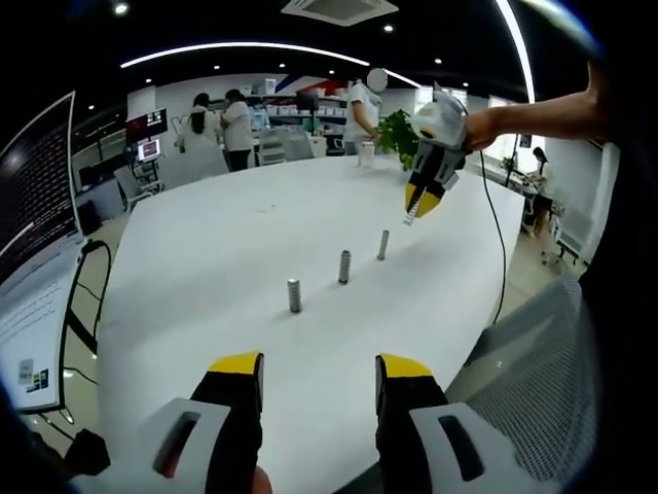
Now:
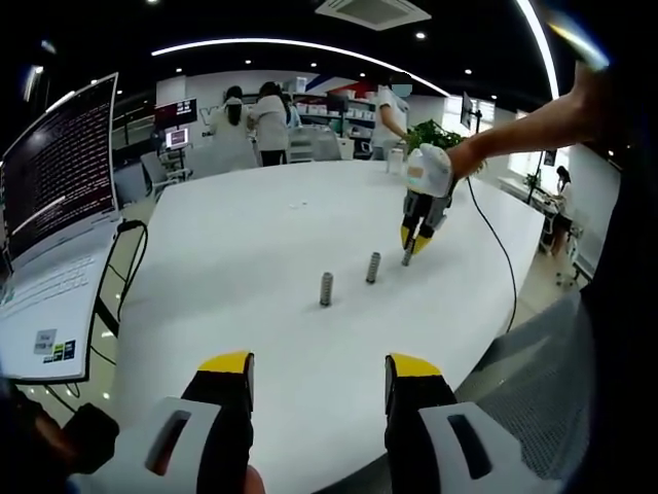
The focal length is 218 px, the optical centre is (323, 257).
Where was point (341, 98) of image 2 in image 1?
[311, 96]
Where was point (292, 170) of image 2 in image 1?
[264, 172]
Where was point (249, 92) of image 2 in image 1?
[217, 97]
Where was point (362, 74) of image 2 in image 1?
[331, 71]
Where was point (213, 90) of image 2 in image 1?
[183, 98]
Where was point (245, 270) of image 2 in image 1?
[214, 281]
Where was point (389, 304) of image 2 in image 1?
[365, 303]
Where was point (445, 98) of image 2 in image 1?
[416, 89]
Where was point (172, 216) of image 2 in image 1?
[143, 231]
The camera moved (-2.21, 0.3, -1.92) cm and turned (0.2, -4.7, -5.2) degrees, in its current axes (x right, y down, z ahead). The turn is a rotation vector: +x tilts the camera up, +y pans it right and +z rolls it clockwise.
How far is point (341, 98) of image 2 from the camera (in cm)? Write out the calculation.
Match in image 1: (311, 96)
Lens distortion: too large to triangulate
Depth ≈ 338.7 cm
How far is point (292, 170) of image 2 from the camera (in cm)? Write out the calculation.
Match in image 1: (264, 172)
Lens distortion: small
Corrected for the turn = (264, 172) rotated by (-0.2, 4.7, 5.2) degrees = (291, 170)
Disparity in x = 291 - 292 = -1 px, too small to triangulate
Depth ≈ 102.2 cm
